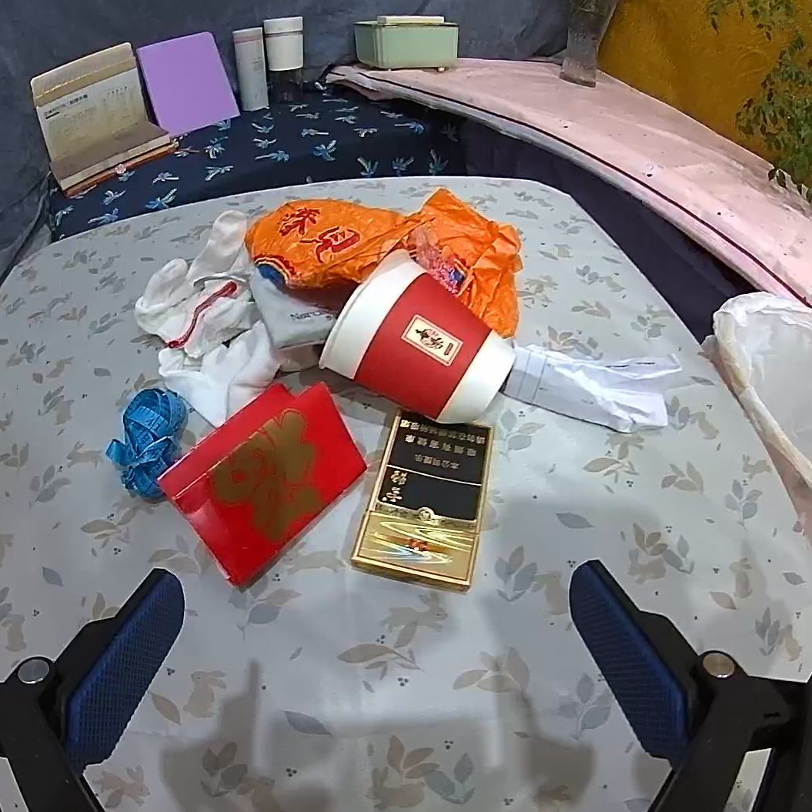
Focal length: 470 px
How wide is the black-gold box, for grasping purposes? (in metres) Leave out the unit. 0.054
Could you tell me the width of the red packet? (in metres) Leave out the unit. 0.063
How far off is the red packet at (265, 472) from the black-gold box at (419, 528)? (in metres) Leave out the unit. 0.076
